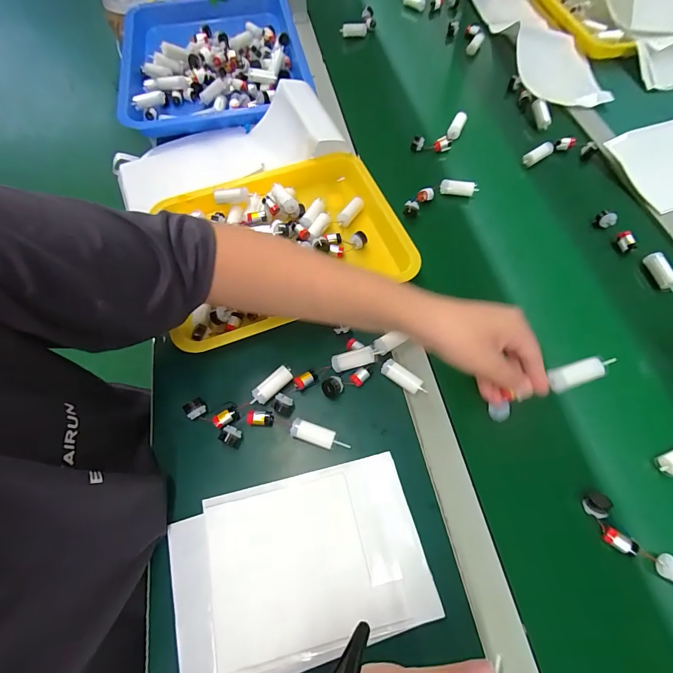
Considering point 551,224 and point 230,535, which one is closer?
point 230,535

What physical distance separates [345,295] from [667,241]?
52.9cm

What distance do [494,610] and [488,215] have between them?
0.526 metres

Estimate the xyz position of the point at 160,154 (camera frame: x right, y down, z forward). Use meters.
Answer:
(-0.316, -0.326, 0.635)

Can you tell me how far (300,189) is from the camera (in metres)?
0.565

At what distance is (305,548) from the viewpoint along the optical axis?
361 millimetres

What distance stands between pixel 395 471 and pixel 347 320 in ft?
0.565

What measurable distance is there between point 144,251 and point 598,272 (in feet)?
1.979

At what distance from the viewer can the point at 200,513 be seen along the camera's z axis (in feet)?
1.201

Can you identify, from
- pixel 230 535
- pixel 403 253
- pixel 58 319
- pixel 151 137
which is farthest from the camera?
pixel 151 137

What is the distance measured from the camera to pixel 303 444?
15.60 inches

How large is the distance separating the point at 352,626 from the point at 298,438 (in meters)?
0.176

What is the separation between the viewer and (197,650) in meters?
0.321

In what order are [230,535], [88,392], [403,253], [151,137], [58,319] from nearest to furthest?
[58,319]
[88,392]
[230,535]
[403,253]
[151,137]

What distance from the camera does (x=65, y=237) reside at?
0.813 feet

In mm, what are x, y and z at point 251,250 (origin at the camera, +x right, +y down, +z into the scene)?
(-80, -81, 334)

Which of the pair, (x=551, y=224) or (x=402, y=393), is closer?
(x=402, y=393)

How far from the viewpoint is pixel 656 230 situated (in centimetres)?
53.3

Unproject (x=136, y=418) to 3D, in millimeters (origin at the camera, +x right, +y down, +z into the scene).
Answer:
(-234, 96, 414)

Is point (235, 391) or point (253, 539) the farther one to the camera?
point (235, 391)

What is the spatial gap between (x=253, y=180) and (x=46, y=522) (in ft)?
1.601

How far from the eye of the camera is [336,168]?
0.561m

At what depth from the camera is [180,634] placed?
326 millimetres
